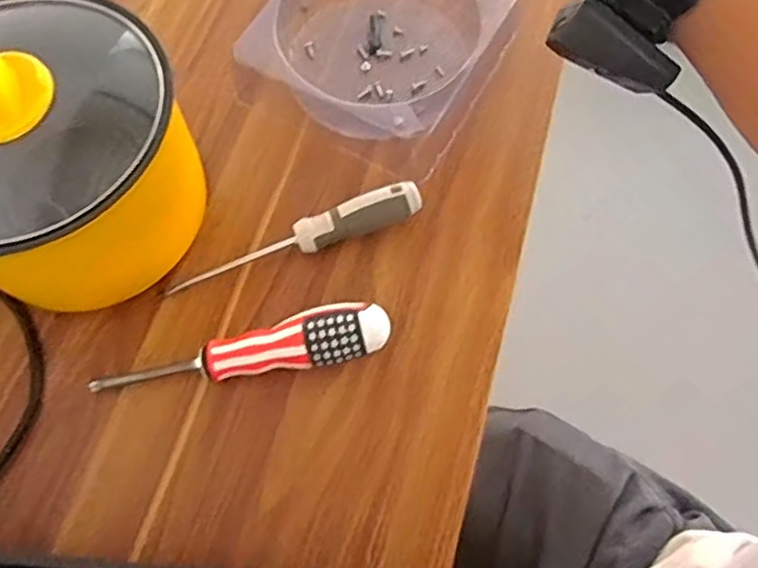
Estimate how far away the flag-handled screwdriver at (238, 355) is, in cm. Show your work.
Edges: (89, 391), (389, 316)
True size across the line of sight ~ 19.1 cm
Apparent size = sqrt((389 - 89)**2 + (391 - 316)**2) = 309 px
Focal length ~ 670 px
Distance from the camera = focal length * true size / apparent size = 670 * 19.1 / 309 = 41.4 cm
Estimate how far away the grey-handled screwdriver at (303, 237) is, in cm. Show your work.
Edges: (166, 294), (420, 193)
True size across the line of sight ~ 18.4 cm
Apparent size = sqrt((420 - 166)**2 + (294 - 193)**2) = 273 px
Distance from the camera = focal length * true size / apparent size = 670 * 18.4 / 273 = 45.2 cm
